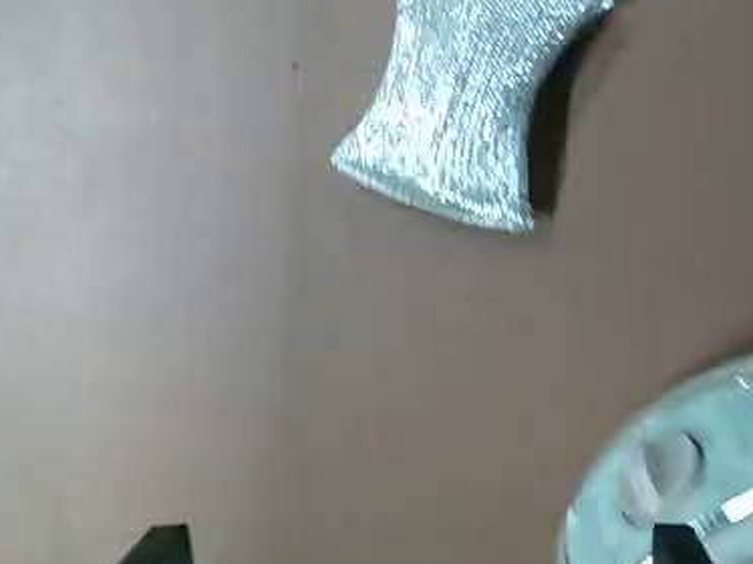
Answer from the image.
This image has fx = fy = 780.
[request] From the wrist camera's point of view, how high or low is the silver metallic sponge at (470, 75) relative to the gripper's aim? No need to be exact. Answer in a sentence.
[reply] The gripper's vertical error to the silver metallic sponge at (470, 75), expressed in its own frame, is 11 centimetres up.
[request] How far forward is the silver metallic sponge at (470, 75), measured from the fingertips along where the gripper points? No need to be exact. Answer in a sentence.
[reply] The along-axis distance from the fingertips to the silver metallic sponge at (470, 75) works out to 19 centimetres.
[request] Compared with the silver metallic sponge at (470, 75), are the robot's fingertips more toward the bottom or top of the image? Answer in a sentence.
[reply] The robot's fingertips are nearer the bottom of the image than the silver metallic sponge at (470, 75).
